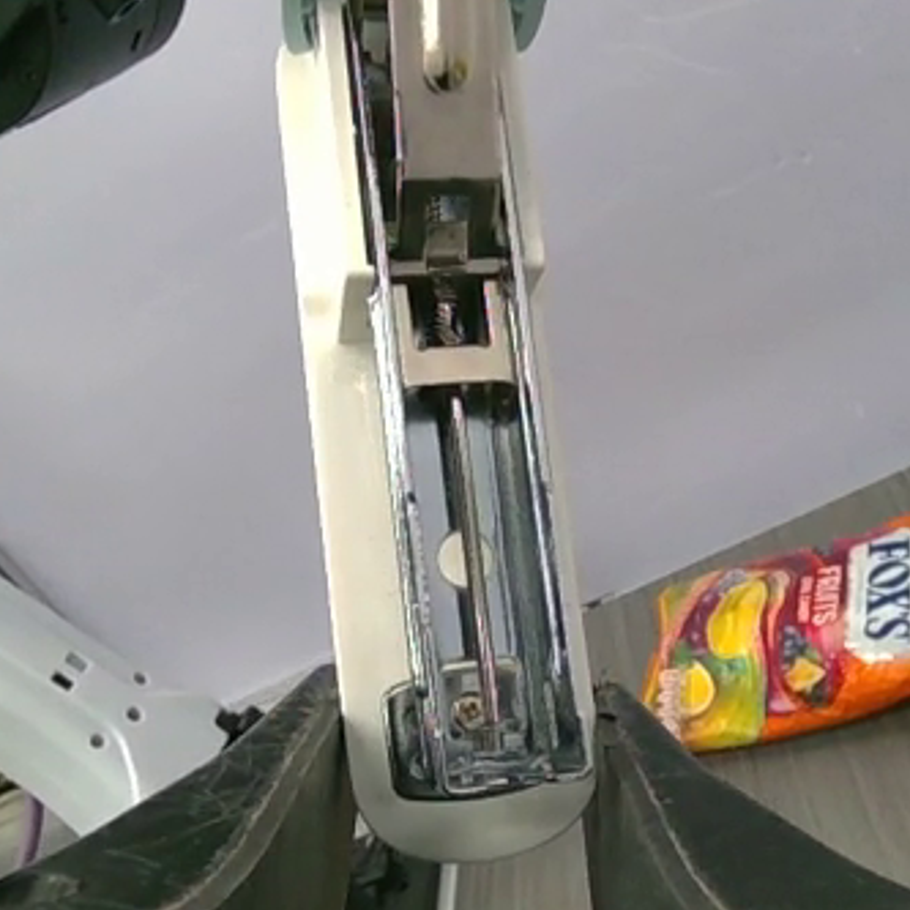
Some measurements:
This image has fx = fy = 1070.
The arm's lateral step to align the jaws with the colourful candy bag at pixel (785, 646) is 14.0 cm to the right.
Measured along the approach axis, the fingertips are short of the colourful candy bag by 21.0 cm.
